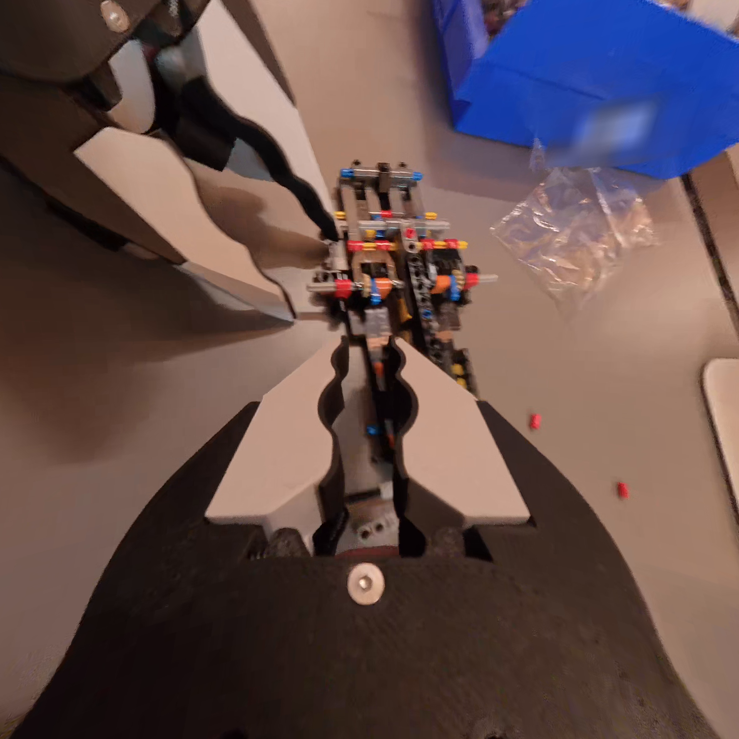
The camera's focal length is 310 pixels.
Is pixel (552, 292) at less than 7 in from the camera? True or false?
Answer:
False
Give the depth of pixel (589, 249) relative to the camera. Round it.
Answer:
About 10 in
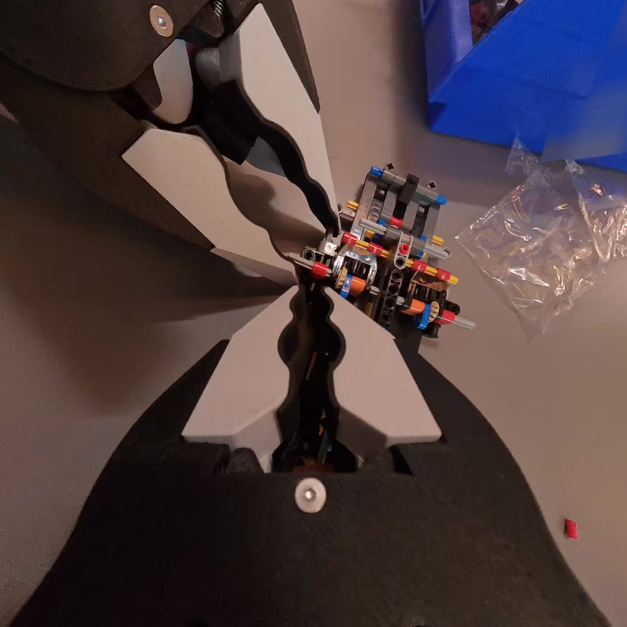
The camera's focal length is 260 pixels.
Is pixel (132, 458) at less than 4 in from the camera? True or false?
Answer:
True
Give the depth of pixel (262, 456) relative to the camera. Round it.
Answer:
About 3 in
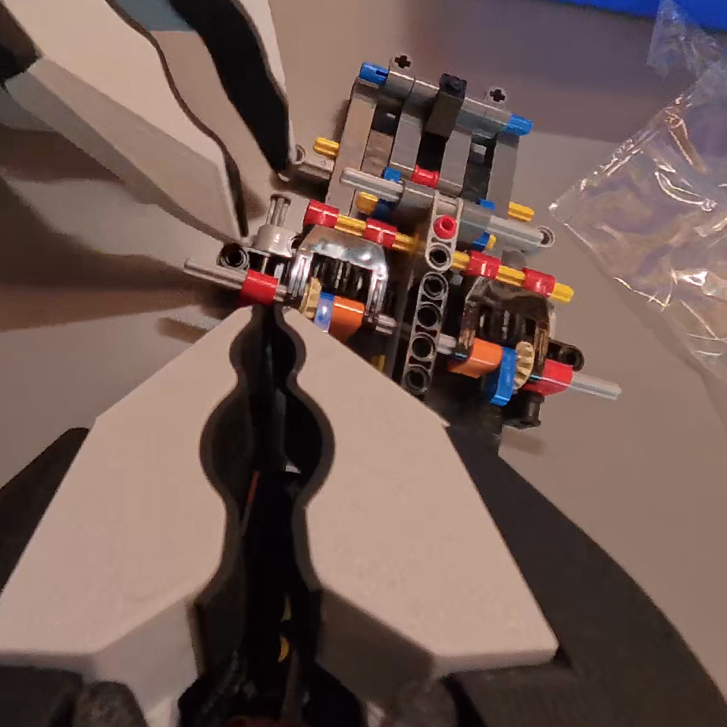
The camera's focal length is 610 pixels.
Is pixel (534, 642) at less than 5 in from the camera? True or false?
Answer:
True
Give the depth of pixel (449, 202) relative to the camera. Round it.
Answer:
About 7 in
